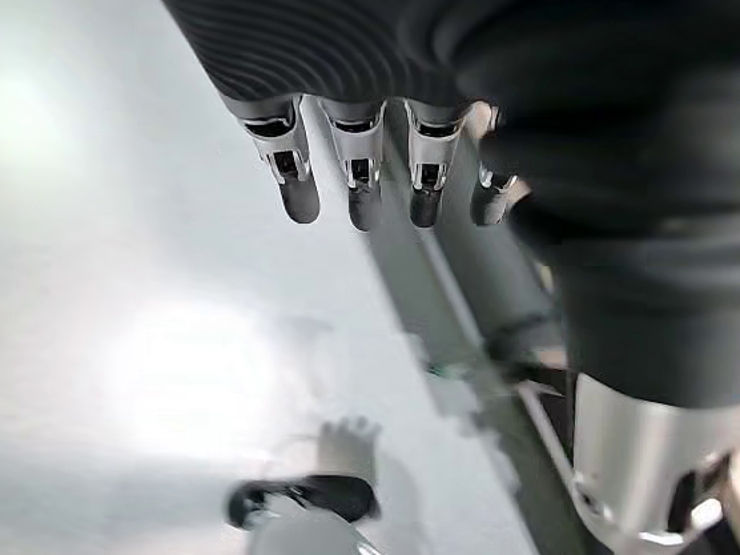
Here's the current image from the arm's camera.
Question: Taking depth into account, what's the distance between the spot at pixel (185, 297) and the spot at pixel (672, 415)? [cm] Round it.
Answer: around 67 centimeters

Question: Are the camera and the spot at pixel (498, 385) separated by more than 100 centimeters? True or false?
Answer: false

Question: Could you figure out which of the spot at pixel (672, 415) and the spot at pixel (149, 393) is farther away?
Answer: the spot at pixel (149, 393)

